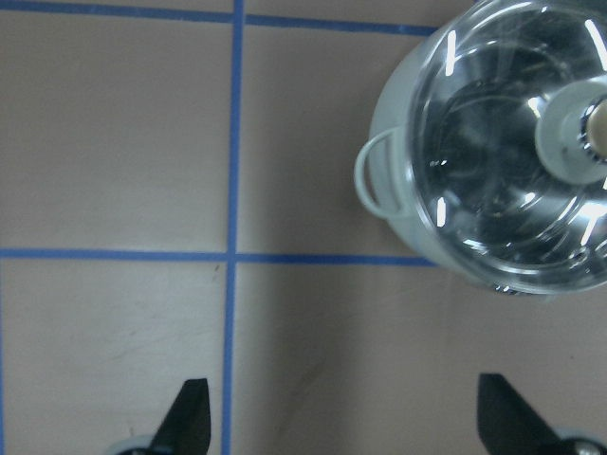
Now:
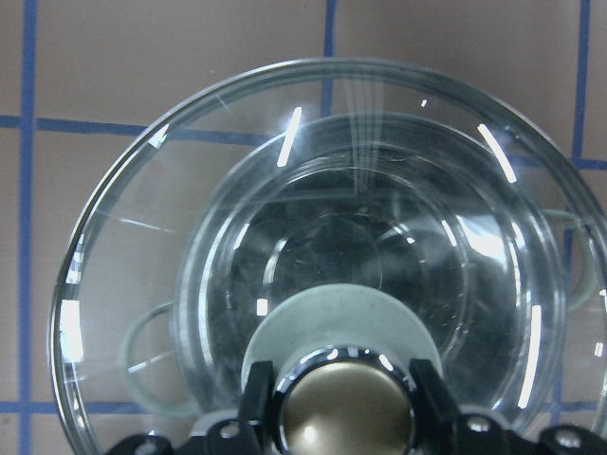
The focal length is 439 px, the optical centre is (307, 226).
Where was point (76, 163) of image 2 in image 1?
[277, 53]
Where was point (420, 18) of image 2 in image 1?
out of view
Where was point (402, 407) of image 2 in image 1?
out of view
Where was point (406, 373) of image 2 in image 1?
moved
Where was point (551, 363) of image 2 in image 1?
out of view
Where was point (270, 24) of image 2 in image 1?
out of view
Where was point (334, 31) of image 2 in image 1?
out of view
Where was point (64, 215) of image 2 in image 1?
[266, 97]
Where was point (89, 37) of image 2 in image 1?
out of view
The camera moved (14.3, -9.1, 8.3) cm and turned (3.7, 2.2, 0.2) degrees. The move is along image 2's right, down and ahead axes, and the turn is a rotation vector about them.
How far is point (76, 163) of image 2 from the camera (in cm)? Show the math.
In image 1: (277, 53)
Lens distortion: small
Without the rotation = (277, 53) rotated by (-3.7, -2.2, -0.2) degrees = (260, 85)
Disparity in x = 260 - 76 = 184 px
Pixels from centre = 260 - 307 = -47 px
Depth = (focal length * move right - pixels from centre * move ahead) / disparity = (439 * 14.3 - (-47) * 8.3) / 184 = (6277.7 - (-390.1)) / 184 = 6667.8 / 184 = 36.2 cm
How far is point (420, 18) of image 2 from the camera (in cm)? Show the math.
In image 1: out of view, so can't triangulate
Estimated depth ~ 38.5 cm
